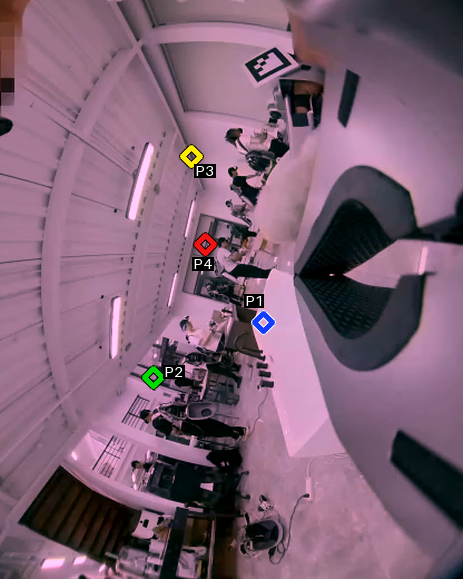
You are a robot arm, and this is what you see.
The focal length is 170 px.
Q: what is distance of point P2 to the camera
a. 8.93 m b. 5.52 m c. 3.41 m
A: b. 5.52 m
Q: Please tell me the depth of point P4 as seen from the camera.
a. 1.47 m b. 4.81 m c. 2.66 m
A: b. 4.81 m
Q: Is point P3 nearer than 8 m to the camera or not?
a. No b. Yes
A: b. Yes
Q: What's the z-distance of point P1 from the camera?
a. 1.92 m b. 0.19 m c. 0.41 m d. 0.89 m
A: a. 1.92 m
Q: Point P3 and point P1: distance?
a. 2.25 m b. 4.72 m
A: b. 4.72 m
